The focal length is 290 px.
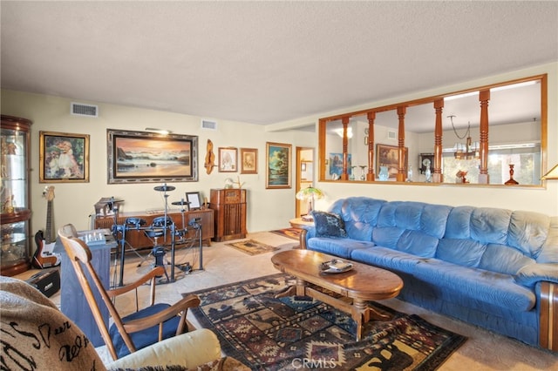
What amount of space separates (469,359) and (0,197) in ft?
16.9

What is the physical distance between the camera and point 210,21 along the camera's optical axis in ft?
7.02

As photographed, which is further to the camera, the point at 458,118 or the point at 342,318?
the point at 458,118

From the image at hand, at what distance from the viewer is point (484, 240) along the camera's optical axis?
3.02 meters

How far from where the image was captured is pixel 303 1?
6.17ft

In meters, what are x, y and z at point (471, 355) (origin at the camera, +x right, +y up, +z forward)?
(1.41, -1.25, 2.15)

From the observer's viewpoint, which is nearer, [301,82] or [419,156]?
[301,82]

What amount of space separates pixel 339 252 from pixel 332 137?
4493mm

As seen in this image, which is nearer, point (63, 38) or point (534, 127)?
point (63, 38)

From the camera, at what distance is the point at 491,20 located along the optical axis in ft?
6.88

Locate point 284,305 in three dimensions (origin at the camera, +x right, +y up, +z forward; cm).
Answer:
(6, -119, 291)

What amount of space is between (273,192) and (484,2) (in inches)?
211

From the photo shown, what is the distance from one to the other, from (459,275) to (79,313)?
124 inches

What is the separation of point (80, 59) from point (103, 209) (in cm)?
224

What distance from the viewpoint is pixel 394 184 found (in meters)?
4.19

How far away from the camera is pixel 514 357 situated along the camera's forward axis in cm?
214

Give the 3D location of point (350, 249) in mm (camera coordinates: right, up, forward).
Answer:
(887, -790, 3617)

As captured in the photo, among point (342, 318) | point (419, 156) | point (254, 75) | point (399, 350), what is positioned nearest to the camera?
point (399, 350)

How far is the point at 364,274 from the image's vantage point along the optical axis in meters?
2.56

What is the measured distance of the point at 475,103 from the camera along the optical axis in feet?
15.4

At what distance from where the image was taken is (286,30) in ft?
7.39

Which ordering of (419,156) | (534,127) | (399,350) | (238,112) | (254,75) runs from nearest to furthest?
(399,350) → (254,75) → (238,112) → (534,127) → (419,156)

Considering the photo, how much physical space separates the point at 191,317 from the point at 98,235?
3.58 feet
